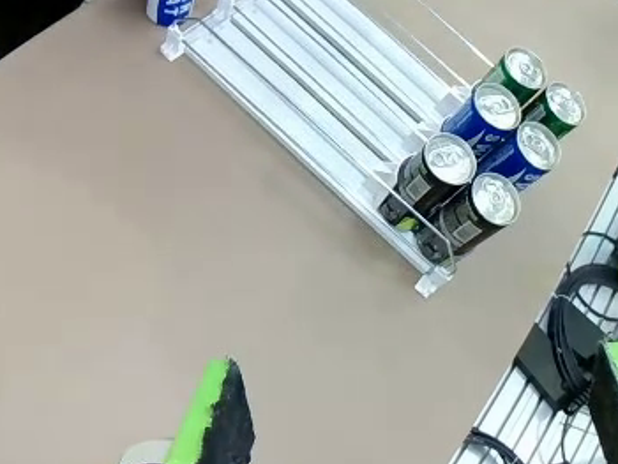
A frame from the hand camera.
Q1. What's the distance between point column 69, row 284 and point column 592, row 440? (in m)
A1. Roughly 0.690 metres

Q2. Depth order question: does point column 286, row 152 come after point column 260, row 461 going away from the camera? (yes/no)
A2. Yes

Q3. Range to point column 211, row 142? (in m)
A3. Roughly 0.626 metres

Q4. What is the depth value of point column 69, row 193? (in m)
A4. Roughly 0.563 metres

Q5. Find the depth of point column 592, row 440. (in m)
A5. Roughly 0.791 metres

Q6. What is the depth value of point column 69, row 284? (in m)
A6. Roughly 0.536 metres

